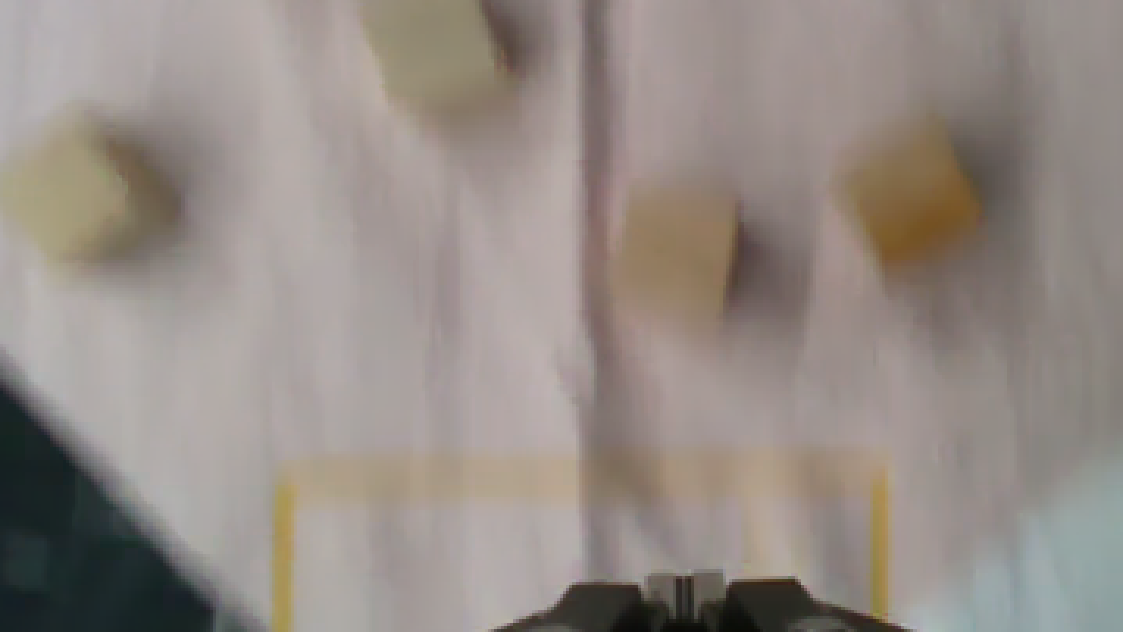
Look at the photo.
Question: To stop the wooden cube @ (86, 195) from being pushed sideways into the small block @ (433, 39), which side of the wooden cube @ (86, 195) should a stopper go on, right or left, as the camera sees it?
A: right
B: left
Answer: A: right

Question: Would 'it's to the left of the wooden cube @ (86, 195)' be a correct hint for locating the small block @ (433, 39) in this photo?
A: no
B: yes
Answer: A: no

